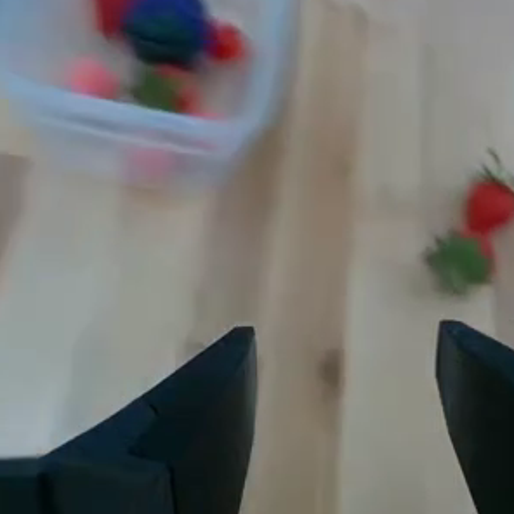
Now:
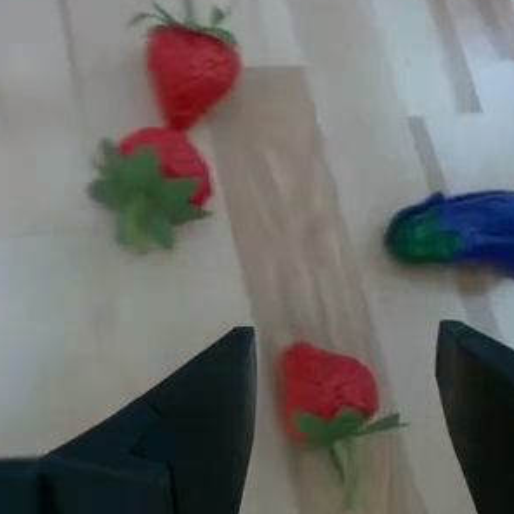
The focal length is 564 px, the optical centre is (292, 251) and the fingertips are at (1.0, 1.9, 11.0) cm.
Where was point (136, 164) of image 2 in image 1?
[462, 244]
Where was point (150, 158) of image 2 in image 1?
[464, 243]
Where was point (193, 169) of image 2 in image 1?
[489, 255]
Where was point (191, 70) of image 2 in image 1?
[490, 205]
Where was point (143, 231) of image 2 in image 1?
[448, 285]
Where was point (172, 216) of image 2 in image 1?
[469, 277]
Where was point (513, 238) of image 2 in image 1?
out of view
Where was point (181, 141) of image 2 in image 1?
[482, 238]
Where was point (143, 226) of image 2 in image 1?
[449, 282]
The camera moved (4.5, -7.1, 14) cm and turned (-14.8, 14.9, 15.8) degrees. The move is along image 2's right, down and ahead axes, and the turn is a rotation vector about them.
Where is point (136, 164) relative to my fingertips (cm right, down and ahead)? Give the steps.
In image 1: (462, 244)
Lens distortion: small
With the camera's turn undone = (462, 244) rotated by (14.8, -14.9, -15.8) degrees = (287, 72)
Shift in x = 287 − 136 = 151 px
Pixels from centre = 287 − 292 = -5 px
Depth = (focal length × move right − pixels from centre × move ahead) ÷ shift = (564 × 4.5 − (-5) × 14) ÷ 151 = (2538 − (-70)) ÷ 151 = 2608 ÷ 151 = 17.3 cm
Right of the camera = (x − centre x) × depth ÷ focal length = (136 − 292) × 17.3 ÷ 564 = -4.8 cm
Down from the camera = (y − centre y) × depth ÷ focal length = (164 − 251) × 17.3 ÷ 564 = -2.7 cm
Offset = (right, down, depth) − fingertips = (-4.8, -2.7, 17.3) − (1.0, 1.9, 11.0) = (-5.8, -4.6, 6.3) cm
Between the fingers? no
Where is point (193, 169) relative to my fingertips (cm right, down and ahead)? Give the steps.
In image 1: (489, 255)
Lens distortion: small
With the camera's turn undone = (489, 255) rotated by (14.8, -14.9, -15.8) degrees = (314, 77)
Shift in x = 314 − 193 = 121 px
Pixels from centre = 314 − 292 = 22 px
Depth = (focal length × move right − pixels from centre × move ahead) ÷ shift = (564 × 4.5 − 22 × 14) ÷ 121 = (2538 − 308) ÷ 121 = 2230 ÷ 121 = 18.4 cm
Right of the camera = (x − centre x) × depth ÷ focal length = (193 − 292) × 18.4 ÷ 564 = -3.2 cm
Down from the camera = (y − centre y) × depth ÷ focal length = (169 − 251) × 18.4 ÷ 564 = -2.7 cm
Offset = (right, down, depth) − fingertips = (-3.2, -2.7, 18.4) − (1.0, 1.9, 11.0) = (-4.2, -4.6, 7.4) cm
Between the fingers? no
